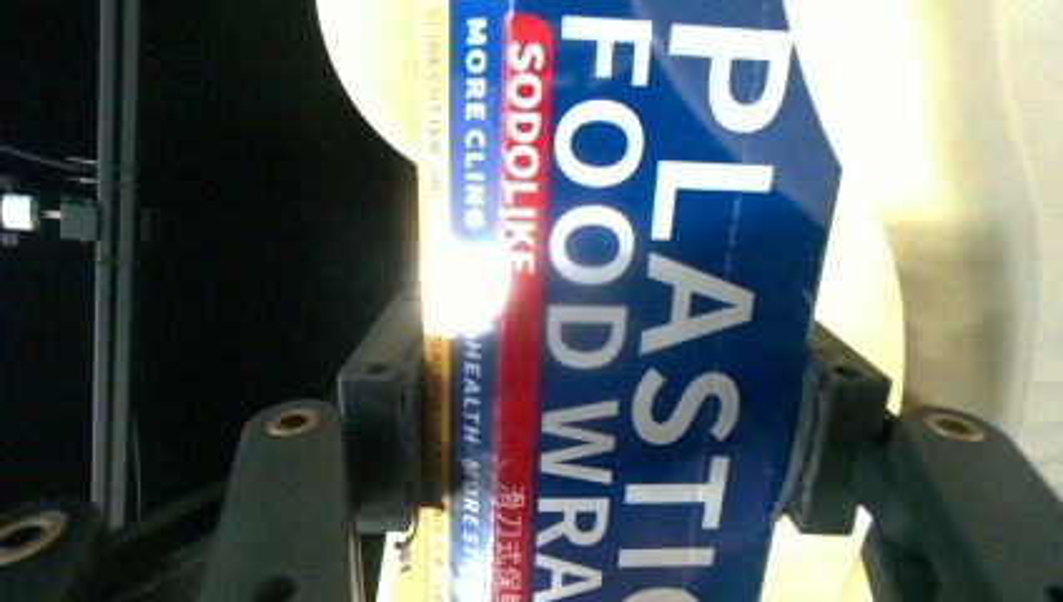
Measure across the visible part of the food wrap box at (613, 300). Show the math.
Real size ≈ 5.4 cm
Opposite edges: (425, 292), (811, 309)
Size in pixels = √((811 - 425)² + (309 - 292)²) = 386 px
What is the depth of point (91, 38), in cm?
68.6
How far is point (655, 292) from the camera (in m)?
0.07
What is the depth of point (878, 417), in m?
0.08
